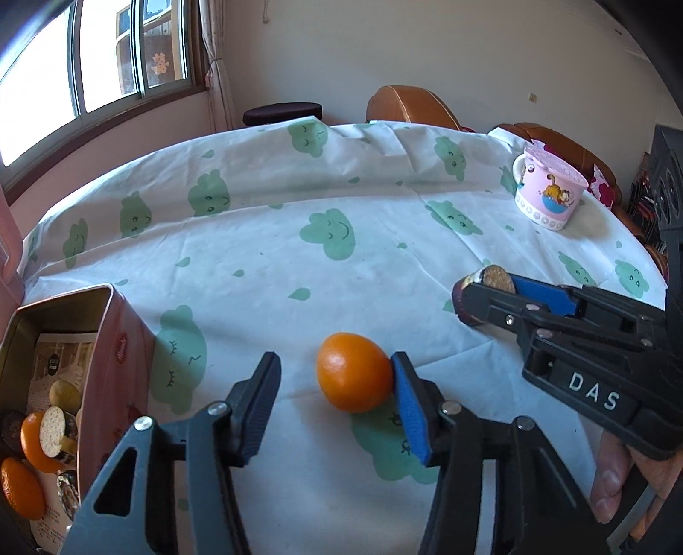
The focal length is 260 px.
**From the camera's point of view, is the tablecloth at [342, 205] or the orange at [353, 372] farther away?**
the tablecloth

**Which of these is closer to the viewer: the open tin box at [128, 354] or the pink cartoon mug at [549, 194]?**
the open tin box

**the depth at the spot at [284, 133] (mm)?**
around 242 mm

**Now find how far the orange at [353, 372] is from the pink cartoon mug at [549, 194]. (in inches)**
around 12.4 in

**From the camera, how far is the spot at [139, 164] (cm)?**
around 21.1 cm

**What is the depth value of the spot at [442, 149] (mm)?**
around 269 mm

